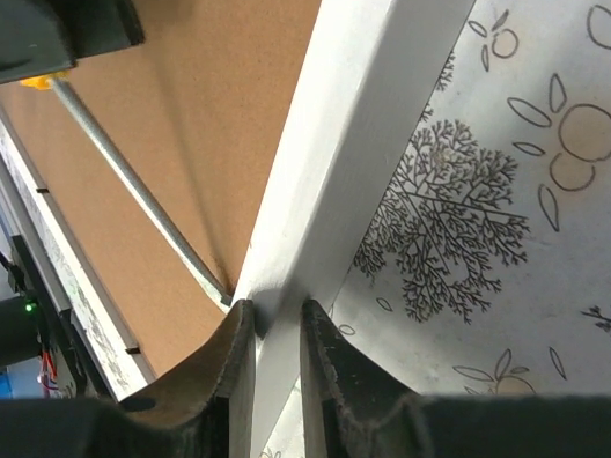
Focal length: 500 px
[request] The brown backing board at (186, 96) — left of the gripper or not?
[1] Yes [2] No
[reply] 1
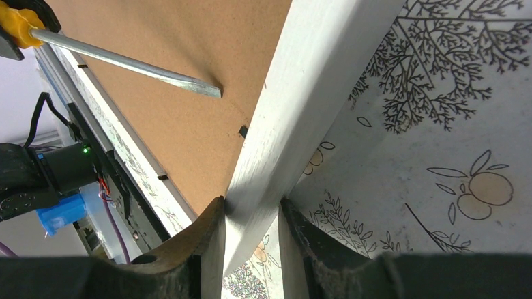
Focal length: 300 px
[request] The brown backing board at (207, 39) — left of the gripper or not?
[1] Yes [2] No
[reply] 1
